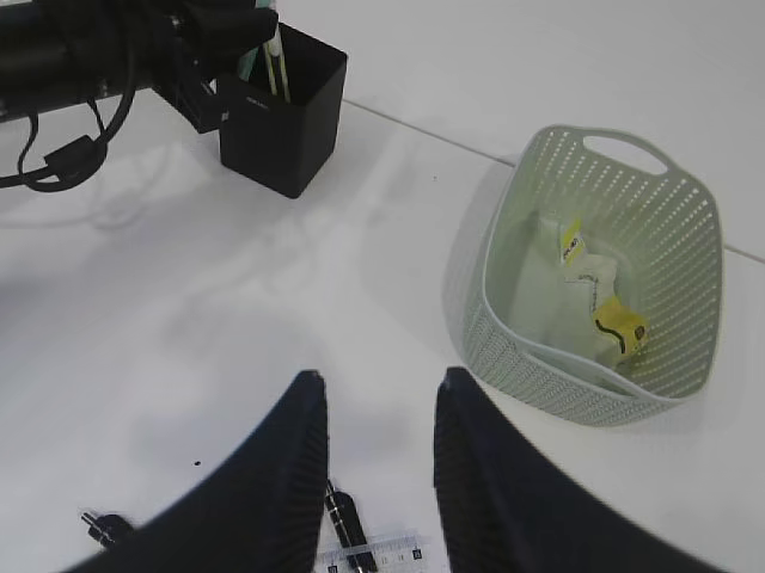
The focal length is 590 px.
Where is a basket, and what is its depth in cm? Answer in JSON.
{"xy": [654, 221], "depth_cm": 48.3}
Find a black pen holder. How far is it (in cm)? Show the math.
Pixel: (277, 142)
Edges: (245, 175), (314, 38)
Apparent span = sqrt((314 - 245)**2 + (175 - 38)**2) = 153 px
Physical span ~ 12.4 cm
Depth = focal length * physical span / apparent span = 590 * 12.4 / 153 = 47.8 cm
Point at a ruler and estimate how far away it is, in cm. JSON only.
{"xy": [402, 554], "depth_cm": 34.8}
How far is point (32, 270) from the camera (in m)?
0.417
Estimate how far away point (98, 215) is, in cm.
45.1
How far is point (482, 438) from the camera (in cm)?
8.8
